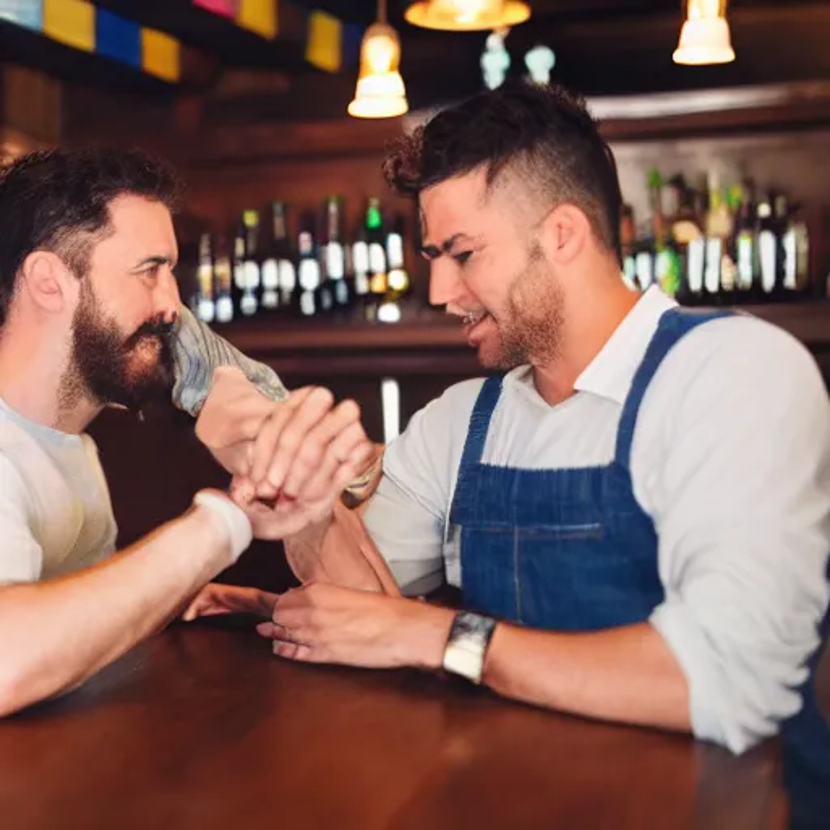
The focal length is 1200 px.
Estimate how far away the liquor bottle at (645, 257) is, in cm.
379.7
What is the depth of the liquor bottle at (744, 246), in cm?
372.1
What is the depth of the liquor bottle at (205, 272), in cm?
426.6
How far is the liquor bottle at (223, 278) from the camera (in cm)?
424.6
